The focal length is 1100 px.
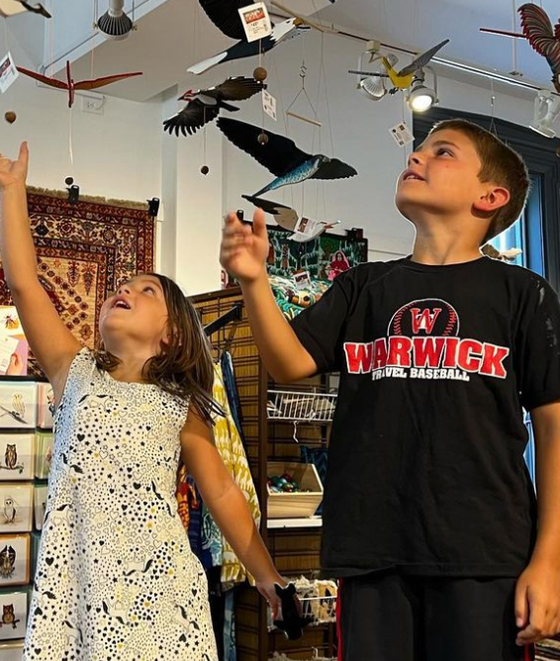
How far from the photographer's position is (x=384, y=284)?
6.35 feet

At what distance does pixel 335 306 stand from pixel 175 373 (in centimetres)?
60

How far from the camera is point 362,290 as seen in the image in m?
1.97

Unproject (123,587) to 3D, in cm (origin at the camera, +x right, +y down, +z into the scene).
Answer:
(-31, 51, 225)

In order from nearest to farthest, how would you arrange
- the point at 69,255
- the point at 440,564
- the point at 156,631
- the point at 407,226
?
the point at 440,564, the point at 156,631, the point at 69,255, the point at 407,226

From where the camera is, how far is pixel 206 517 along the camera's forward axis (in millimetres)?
4114

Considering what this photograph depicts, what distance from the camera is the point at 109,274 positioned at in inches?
206

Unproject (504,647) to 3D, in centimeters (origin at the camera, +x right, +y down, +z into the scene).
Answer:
(33, 47, 173)

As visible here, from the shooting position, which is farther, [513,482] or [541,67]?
[541,67]

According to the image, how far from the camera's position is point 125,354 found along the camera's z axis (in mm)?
2438

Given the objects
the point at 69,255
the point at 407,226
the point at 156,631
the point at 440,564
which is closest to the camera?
the point at 440,564

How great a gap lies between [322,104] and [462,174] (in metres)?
4.10

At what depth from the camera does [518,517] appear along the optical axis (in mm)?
1782

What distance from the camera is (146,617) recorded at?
225 cm

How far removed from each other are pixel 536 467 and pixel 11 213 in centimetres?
112

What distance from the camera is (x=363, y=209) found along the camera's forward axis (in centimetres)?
605

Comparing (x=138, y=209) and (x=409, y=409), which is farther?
(x=138, y=209)

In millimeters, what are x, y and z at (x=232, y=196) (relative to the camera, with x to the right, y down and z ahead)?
(-244, -685, 5601)

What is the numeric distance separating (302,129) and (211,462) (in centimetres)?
374

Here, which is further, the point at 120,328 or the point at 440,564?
the point at 120,328

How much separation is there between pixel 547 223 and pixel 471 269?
556cm

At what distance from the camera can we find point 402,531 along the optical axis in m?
1.77

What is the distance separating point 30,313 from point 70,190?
292 centimetres
